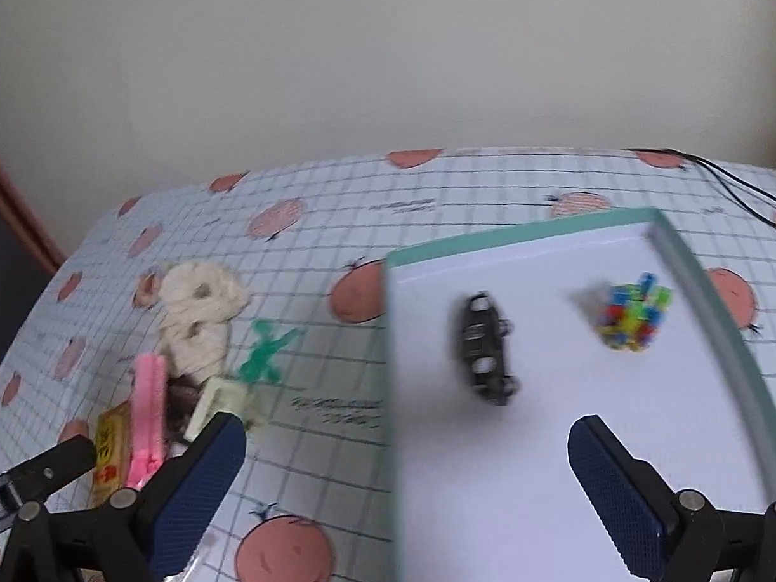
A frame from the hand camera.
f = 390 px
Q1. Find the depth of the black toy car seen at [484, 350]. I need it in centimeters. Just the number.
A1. 22.1

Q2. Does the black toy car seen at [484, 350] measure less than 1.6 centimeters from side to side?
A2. no

